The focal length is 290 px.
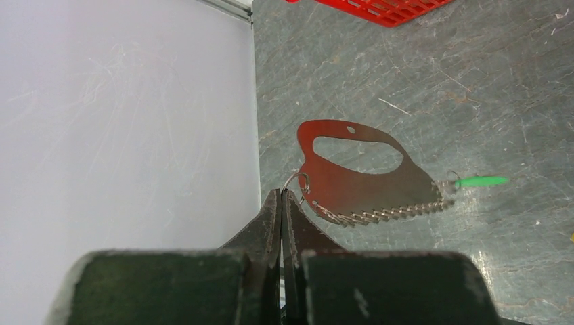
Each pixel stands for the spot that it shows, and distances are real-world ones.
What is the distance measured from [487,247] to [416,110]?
0.22 meters

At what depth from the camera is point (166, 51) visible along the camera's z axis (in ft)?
2.24

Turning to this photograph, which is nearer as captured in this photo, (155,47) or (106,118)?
(106,118)

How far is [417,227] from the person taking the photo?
18.09 inches

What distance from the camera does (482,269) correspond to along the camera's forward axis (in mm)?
394

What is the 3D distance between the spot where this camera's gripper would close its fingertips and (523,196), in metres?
0.37

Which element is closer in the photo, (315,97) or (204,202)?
(315,97)

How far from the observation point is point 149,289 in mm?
31

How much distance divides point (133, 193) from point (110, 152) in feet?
0.31

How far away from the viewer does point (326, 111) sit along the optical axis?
0.60m

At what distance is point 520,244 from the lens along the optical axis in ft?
1.20

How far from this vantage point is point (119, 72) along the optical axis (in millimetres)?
611

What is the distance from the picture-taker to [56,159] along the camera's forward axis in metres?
0.53

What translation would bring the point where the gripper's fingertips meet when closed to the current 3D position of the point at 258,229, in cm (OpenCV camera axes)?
(-0.7, 0.4, -5.6)

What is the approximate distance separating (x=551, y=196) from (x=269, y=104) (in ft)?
1.84

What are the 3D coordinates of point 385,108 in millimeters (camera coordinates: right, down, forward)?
(172, -94, 504)

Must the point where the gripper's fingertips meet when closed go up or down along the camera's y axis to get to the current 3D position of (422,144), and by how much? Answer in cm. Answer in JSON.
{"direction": "up", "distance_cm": 4.7}

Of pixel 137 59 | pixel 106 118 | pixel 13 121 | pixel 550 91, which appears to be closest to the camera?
pixel 550 91

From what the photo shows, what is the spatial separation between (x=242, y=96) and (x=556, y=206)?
2.268ft

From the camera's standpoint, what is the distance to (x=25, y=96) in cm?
50.5

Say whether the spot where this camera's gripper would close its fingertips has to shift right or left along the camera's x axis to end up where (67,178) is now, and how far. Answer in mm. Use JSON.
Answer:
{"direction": "left", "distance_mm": 401}

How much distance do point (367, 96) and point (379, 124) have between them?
0.06 meters

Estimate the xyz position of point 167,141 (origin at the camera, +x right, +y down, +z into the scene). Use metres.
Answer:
(-0.270, -0.049, 0.664)

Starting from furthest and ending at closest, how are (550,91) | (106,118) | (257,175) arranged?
(257,175) → (106,118) → (550,91)

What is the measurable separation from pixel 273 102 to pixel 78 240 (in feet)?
1.62

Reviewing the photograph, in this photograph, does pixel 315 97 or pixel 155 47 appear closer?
pixel 315 97

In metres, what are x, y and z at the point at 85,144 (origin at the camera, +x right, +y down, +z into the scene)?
(-0.386, -0.036, 0.558)
